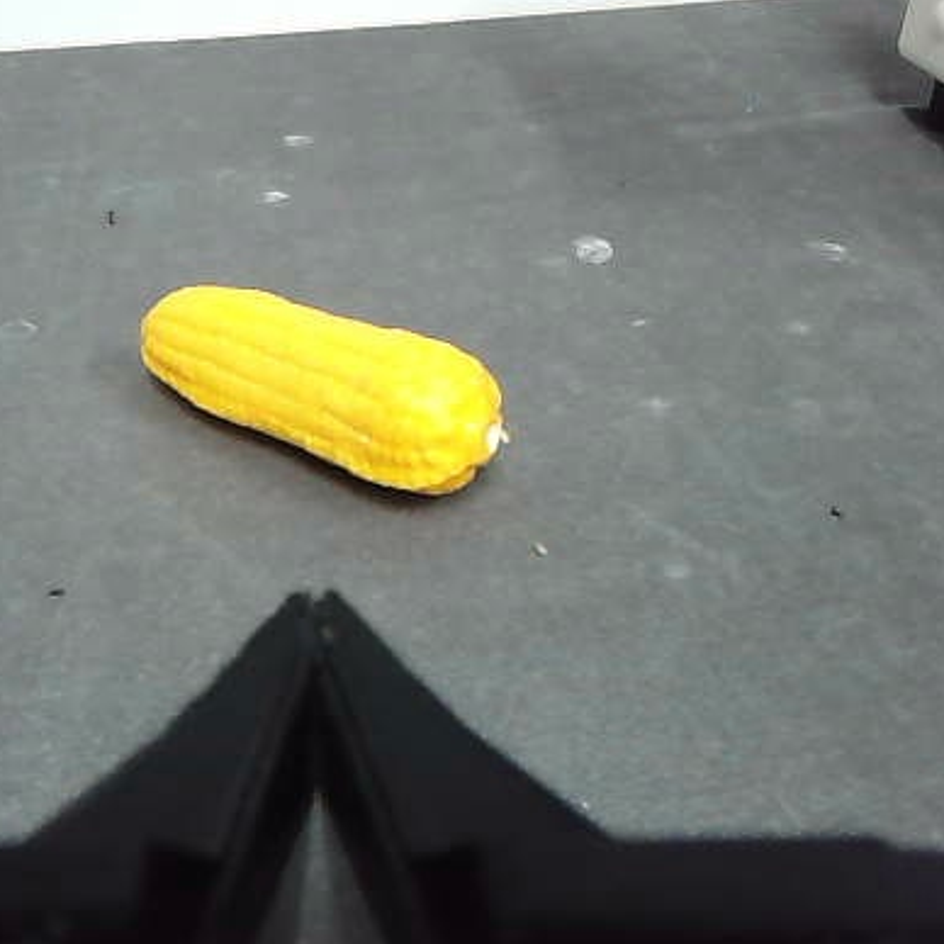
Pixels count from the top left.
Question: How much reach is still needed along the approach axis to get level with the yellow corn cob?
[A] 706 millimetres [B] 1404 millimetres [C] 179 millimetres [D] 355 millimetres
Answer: C

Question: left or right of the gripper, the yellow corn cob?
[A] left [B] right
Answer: B

